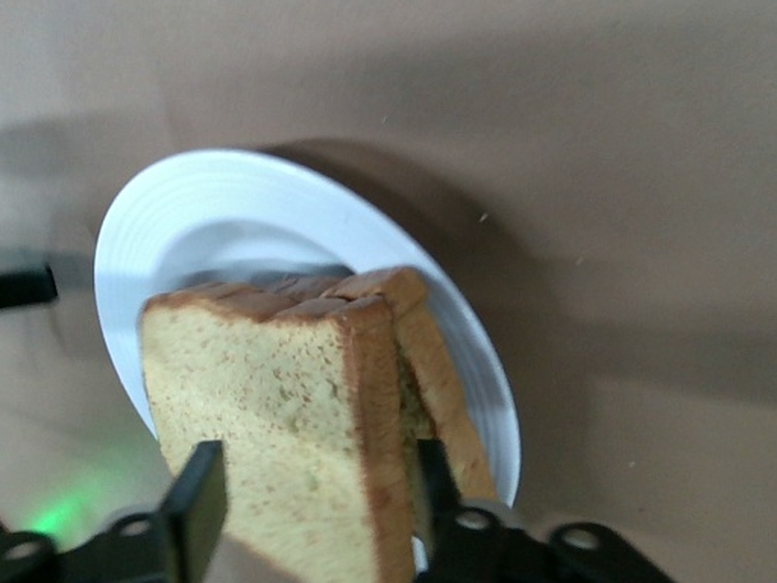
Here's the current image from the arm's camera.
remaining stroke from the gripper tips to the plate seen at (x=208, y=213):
3 in
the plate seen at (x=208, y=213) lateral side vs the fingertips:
left
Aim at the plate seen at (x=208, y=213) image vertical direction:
up
